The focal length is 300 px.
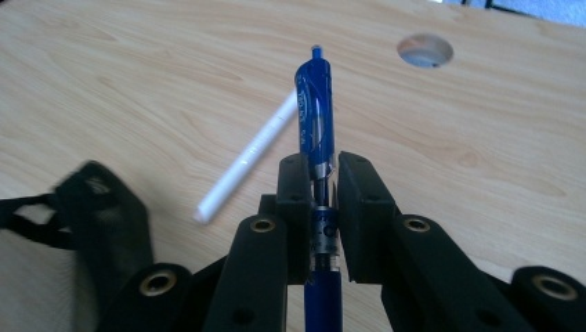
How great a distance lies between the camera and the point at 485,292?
0.05 meters

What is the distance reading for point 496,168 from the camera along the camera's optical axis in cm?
20.8

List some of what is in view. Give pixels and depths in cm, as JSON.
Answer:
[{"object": "blue pen", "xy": [314, 104], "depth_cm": 10.7}]

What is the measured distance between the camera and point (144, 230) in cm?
18.2

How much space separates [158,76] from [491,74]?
0.31 metres

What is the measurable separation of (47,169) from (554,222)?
0.37 meters

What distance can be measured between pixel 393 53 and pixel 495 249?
7.48 inches

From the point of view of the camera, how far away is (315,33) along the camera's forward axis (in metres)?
0.31

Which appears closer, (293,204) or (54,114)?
(293,204)

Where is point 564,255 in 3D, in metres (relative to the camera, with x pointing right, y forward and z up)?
(0.158, 0.174, -0.052)

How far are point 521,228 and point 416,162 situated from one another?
0.07 meters

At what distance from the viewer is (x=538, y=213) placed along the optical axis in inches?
7.40

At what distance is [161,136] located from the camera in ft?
0.84

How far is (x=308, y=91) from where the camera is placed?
0.355 ft

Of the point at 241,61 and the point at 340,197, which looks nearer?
the point at 340,197

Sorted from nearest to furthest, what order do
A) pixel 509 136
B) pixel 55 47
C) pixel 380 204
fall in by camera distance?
pixel 380 204 → pixel 509 136 → pixel 55 47

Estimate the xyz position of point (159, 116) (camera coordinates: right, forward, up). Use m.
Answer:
(-0.119, 0.268, 0.044)

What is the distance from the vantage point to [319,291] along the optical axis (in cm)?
9.2
